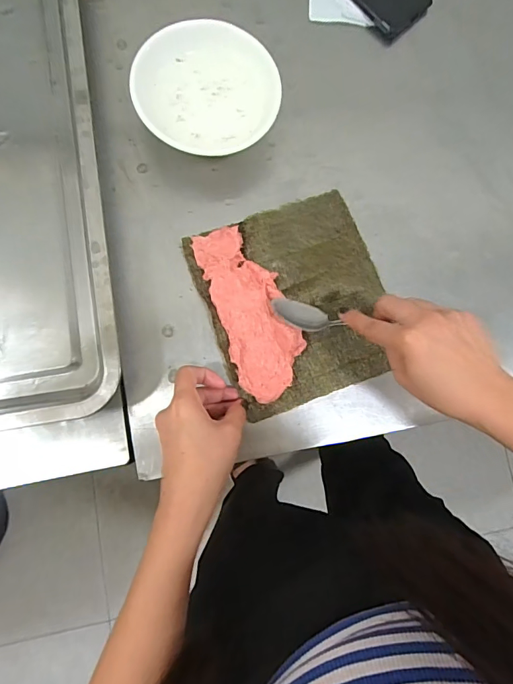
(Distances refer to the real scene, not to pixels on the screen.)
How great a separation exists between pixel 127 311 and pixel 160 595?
0.251 meters

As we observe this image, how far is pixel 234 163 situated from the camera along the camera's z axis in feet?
1.513

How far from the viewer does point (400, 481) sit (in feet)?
2.091

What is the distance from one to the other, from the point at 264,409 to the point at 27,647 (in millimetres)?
1105

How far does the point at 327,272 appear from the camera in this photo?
440 millimetres

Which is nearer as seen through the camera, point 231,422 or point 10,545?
point 231,422

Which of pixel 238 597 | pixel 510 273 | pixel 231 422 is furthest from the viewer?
pixel 510 273

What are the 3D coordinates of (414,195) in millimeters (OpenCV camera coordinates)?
(179, -166, 479)

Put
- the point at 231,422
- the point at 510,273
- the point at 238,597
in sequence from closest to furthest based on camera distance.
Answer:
the point at 231,422 < the point at 238,597 < the point at 510,273

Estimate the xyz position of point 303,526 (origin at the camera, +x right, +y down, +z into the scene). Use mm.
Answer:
(60, 237, 541)

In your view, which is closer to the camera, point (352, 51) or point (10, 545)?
point (352, 51)

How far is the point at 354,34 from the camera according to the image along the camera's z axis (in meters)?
0.495

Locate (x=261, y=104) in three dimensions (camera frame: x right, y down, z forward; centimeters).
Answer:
(0.5, -24.4, 43.4)

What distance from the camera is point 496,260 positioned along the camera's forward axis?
471 millimetres

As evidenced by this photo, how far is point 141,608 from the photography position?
282 mm

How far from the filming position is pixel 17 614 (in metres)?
1.055

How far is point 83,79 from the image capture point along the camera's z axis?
1.335ft

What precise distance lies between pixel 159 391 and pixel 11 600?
1.024 meters

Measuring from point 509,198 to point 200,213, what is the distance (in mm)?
350

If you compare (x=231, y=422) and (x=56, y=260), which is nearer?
(x=231, y=422)

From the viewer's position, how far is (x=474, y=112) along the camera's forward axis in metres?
0.501

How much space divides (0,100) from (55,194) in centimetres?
11.9

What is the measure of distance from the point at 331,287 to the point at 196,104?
0.242m
